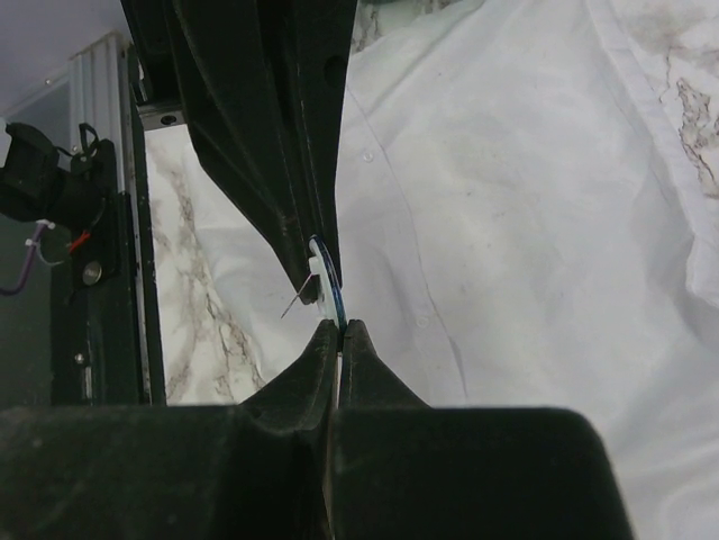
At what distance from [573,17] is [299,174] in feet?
1.261

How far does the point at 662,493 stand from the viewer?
0.865 ft

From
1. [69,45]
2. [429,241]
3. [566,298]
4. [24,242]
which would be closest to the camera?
[566,298]

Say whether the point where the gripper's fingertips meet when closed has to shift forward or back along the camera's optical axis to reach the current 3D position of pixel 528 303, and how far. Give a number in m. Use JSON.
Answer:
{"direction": "forward", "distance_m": 0.198}

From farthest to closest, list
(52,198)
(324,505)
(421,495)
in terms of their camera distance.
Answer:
(52,198)
(324,505)
(421,495)

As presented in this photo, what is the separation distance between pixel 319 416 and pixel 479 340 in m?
0.298

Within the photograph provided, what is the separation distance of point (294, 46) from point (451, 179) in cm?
29.0

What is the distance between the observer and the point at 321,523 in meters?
0.071

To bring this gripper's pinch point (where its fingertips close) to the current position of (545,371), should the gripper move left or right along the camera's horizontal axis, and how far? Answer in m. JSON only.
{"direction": "right", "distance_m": 0.143}

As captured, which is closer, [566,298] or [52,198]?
[566,298]

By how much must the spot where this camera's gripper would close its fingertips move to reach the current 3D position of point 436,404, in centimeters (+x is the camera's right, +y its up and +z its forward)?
(6.3, -8.3, 19.2)

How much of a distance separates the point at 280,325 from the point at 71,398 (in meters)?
0.344

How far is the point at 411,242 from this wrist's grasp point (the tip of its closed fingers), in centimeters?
25.5

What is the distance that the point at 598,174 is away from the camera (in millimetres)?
353

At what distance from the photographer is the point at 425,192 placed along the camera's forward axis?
15.88 inches

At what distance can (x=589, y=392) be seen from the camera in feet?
1.031

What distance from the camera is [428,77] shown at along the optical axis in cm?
43.0

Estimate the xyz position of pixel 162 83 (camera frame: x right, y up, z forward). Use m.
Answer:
(-0.075, 0.070, 0.163)

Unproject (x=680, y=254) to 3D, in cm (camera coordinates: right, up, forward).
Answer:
(22.9, 1.3, 31.4)

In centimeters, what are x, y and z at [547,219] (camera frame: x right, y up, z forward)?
(15.1, 4.3, 35.9)

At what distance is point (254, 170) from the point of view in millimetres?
140

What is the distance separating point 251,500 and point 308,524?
0.032 m

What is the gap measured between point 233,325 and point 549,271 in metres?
0.300

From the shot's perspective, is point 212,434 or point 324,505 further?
point 324,505

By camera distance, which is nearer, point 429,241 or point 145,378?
point 429,241

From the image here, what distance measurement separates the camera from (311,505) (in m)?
0.062

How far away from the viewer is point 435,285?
0.376 m
